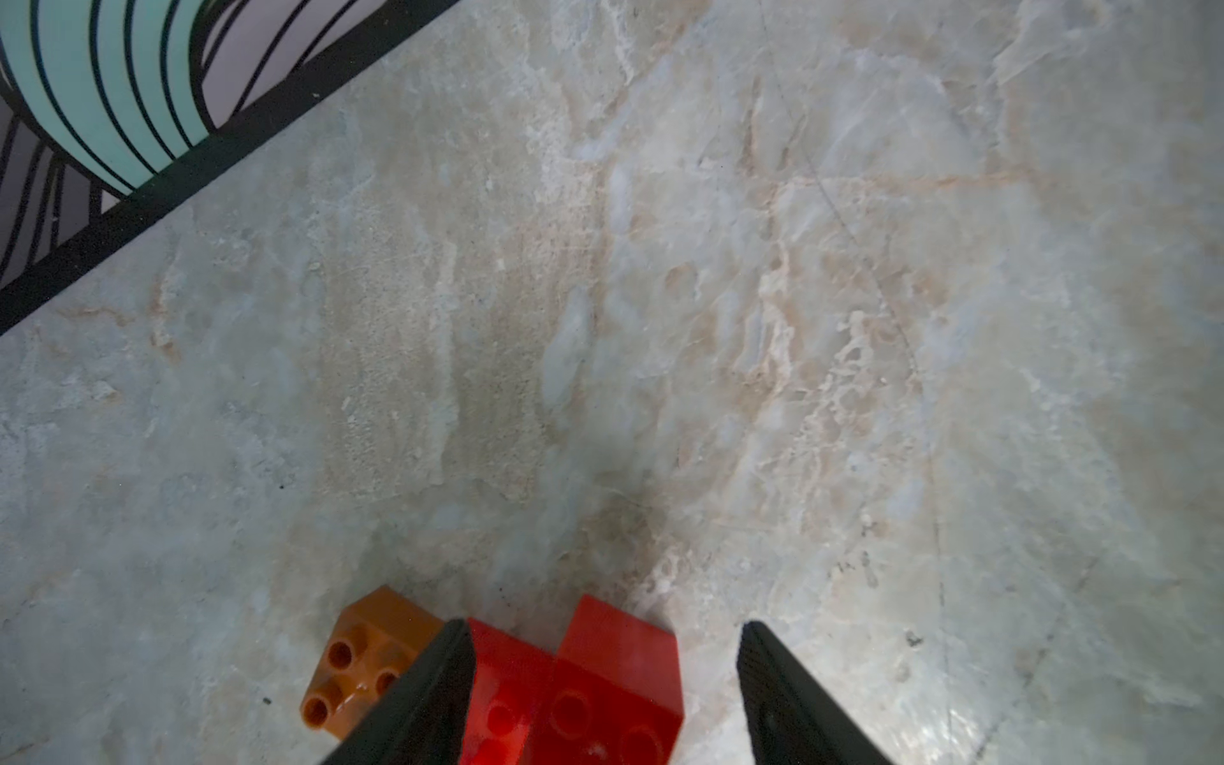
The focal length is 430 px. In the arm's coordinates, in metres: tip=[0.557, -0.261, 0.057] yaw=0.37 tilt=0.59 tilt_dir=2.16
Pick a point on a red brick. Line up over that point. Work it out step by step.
Red brick: at (595, 702)
Spot straight below the gripper: (623, 573)
Offset right in the picture ≈ -0.003 m
Offset up in the picture ≈ -0.017 m
Picture right, in the arm's axes = (cos(yaw), sin(yaw)) = (cos(0.37), sin(0.37)) = (0.932, 0.362)
Picture up, in the arm's axes = (-sin(yaw), cos(yaw)) = (-0.362, 0.932)
Move = offset right × picture right + offset up × picture up = -0.003 × (0.932, 0.362) + (-0.017) × (-0.362, 0.932) = (0.003, -0.017) m
Target = tip + move = (0.557, -0.261) + (0.003, -0.017) = (0.560, -0.278) m
Length of the move = √(0.003² + (-0.017)²) = 0.017 m
Lined up already (within 0.02 m)? 0.017 < 0.02, so yes
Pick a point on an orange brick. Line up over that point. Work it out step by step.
Orange brick: at (357, 661)
Spot straight below the gripper: (623, 573)
Offset right in the picture ≈ -0.077 m
Offset up in the picture ≈ -0.021 m
Picture right, in the arm's axes = (cos(yaw), sin(yaw)) = (cos(0.37), sin(0.37)) = (0.932, 0.362)
Picture up, in the arm's axes = (-sin(yaw), cos(yaw)) = (-0.362, 0.932)
Move = offset right × picture right + offset up × picture up = -0.077 × (0.932, 0.362) + (-0.021) × (-0.362, 0.932) = (-0.064, -0.047) m
Target = tip + move = (0.557, -0.261) + (-0.064, -0.047) = (0.493, -0.308) m
Length of the move = √((-0.064)² + (-0.047)²) = 0.079 m
Lined up already (within 0.02 m)? 0.079 ≥ 0.02, so no
